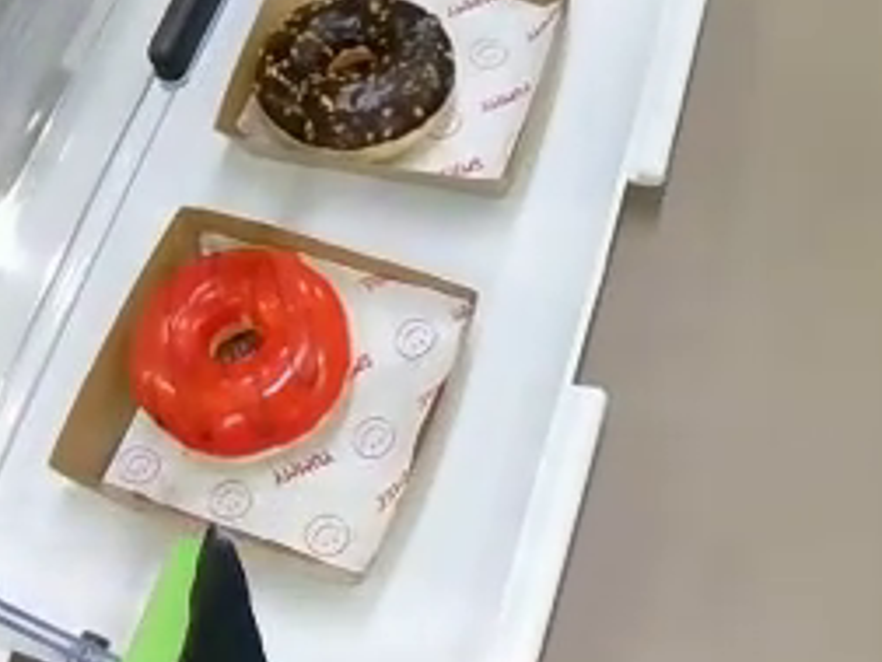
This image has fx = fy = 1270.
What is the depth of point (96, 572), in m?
0.476
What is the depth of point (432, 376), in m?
0.520
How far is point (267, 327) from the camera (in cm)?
50.6
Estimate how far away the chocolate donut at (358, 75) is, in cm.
58.3
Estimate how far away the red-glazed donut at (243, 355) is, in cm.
52.7
